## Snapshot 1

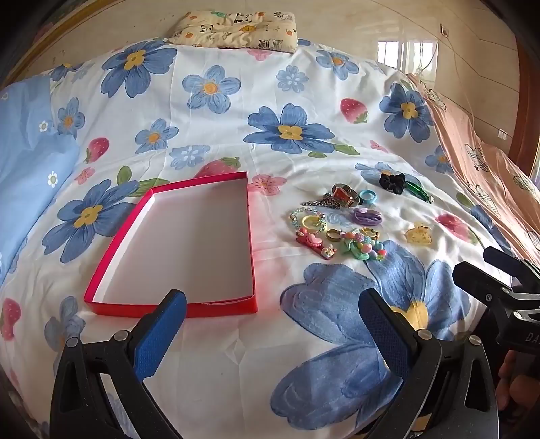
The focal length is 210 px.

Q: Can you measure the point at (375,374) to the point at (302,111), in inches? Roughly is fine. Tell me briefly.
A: Looks like 29 inches.
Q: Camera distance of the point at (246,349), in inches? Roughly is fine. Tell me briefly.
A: Approximately 6 inches.
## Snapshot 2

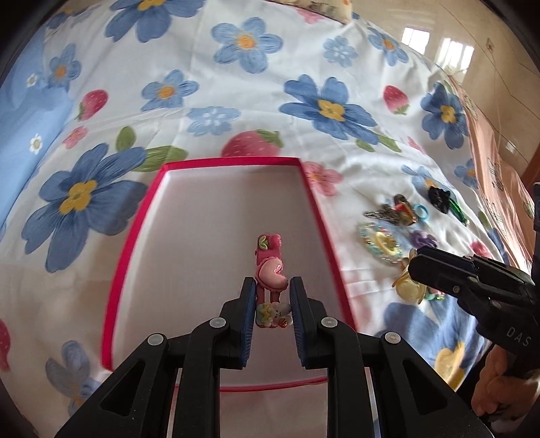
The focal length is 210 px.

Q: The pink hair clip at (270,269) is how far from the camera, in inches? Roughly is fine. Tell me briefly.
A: That's 5 inches.
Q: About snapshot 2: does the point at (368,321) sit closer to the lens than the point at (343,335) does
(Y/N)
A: N
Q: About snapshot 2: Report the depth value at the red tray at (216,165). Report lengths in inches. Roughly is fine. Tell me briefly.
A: 12 inches or so.
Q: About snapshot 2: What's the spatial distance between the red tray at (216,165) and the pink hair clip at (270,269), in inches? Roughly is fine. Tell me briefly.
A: Around 9 inches.
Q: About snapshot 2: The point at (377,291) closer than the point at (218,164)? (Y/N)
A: Y
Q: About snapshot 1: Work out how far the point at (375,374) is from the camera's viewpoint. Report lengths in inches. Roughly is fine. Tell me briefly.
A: That's 6 inches.
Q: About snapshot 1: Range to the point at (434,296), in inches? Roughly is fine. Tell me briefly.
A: I'd say 8 inches.
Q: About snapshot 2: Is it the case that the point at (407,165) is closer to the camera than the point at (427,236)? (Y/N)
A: N
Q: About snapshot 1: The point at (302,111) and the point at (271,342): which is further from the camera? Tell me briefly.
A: The farther one is the point at (302,111).
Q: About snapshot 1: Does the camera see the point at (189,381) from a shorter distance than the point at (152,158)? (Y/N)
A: Y
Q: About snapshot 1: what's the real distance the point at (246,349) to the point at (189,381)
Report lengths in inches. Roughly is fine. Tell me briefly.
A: ~2 inches
